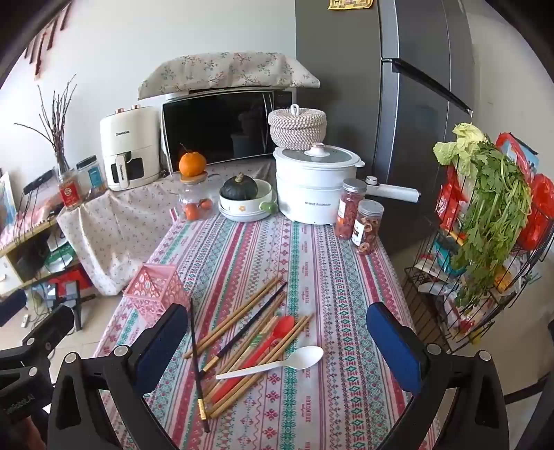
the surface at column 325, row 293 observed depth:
39.0 cm.
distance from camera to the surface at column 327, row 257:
47.2 cm.
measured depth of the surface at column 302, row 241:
51.7 cm.
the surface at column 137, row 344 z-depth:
6.6 cm.
